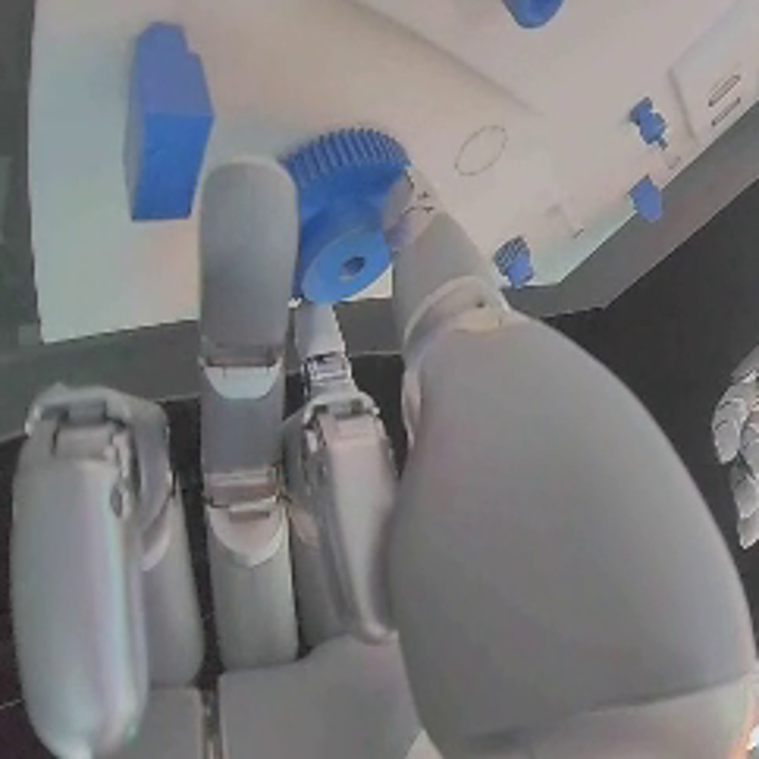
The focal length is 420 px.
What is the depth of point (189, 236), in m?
0.114
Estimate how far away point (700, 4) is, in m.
0.132
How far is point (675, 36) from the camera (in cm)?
14.5
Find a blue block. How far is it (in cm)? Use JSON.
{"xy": [174, 123], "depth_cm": 5.5}
